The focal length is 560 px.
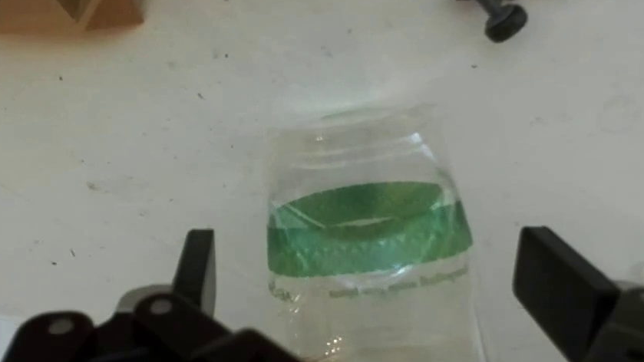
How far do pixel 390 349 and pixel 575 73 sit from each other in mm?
129

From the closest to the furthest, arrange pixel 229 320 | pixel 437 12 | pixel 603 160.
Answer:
1. pixel 437 12
2. pixel 603 160
3. pixel 229 320

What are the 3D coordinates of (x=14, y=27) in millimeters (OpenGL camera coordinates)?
(-103, 52, -179)

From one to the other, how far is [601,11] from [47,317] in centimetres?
19.2

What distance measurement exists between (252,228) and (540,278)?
0.369 ft

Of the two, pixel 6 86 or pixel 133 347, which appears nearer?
pixel 133 347

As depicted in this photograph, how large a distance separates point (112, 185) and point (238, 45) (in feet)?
0.26

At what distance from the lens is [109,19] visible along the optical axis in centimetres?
18.5

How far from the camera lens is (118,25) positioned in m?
0.19

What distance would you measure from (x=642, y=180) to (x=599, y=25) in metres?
0.06

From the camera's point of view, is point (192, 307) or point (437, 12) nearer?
point (192, 307)

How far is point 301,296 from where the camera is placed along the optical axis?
9.19 inches

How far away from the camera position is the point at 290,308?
0.24m

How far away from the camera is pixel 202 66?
0.667ft

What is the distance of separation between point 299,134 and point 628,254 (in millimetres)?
136

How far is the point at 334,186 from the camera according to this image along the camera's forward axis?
0.719 ft

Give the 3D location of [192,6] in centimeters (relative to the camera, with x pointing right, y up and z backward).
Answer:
(-4.6, 6.2, -19.5)

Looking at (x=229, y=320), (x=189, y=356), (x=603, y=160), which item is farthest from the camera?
(x=229, y=320)

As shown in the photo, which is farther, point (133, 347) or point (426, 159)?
point (426, 159)

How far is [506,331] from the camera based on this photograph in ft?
0.80

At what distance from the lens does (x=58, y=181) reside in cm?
22.2

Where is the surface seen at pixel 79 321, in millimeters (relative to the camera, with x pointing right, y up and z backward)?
(-47, -27, -105)

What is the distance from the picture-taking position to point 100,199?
224 mm
